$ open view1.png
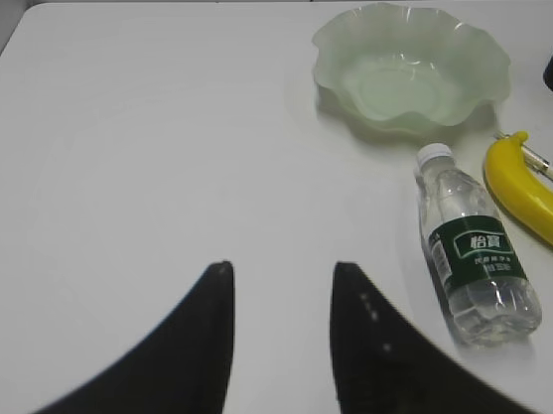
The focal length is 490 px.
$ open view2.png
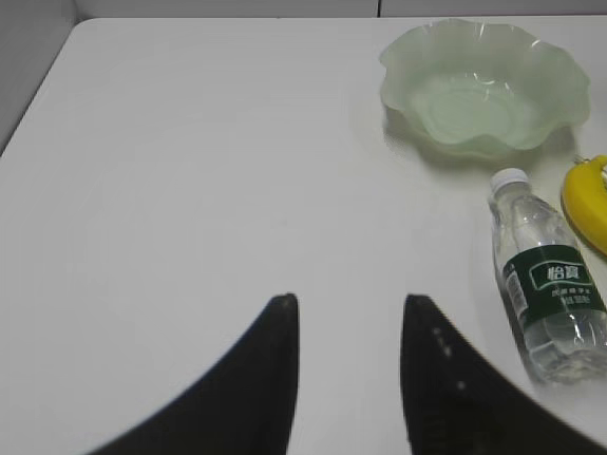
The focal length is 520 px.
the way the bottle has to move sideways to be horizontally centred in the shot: left.
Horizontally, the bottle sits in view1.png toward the right.
